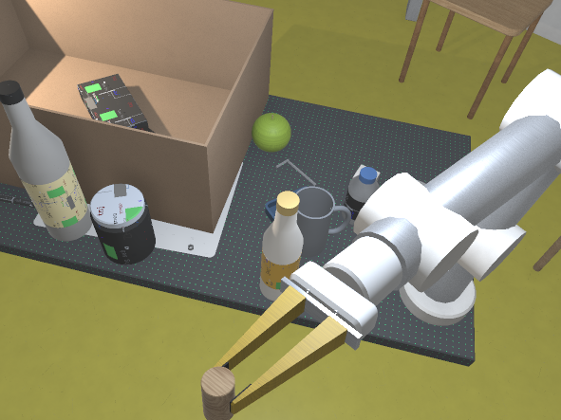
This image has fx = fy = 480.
Q: Checking: how far is point [482, 102] from the bottle at [281, 246]? Answer in a sentence.
A: Going straight from point [482, 102] to the bottle at [281, 246] covers 2006 millimetres.
Q: Checking: how far is the cylinder at [217, 394] from the jar at [122, 224]? Answer in a sentence.
A: Going straight from the cylinder at [217, 394] to the jar at [122, 224] covers 442 millimetres.
Q: Checking: how far is point [459, 222] from point [309, 30]? Answer in a sentence.
A: Going straight from point [459, 222] to point [309, 30] covers 2340 millimetres.
Q: Checking: how far is point [238, 30] from point [283, 270]? Answer in a sentence.
A: Going straight from point [238, 30] to point [283, 270] covers 544 millimetres.
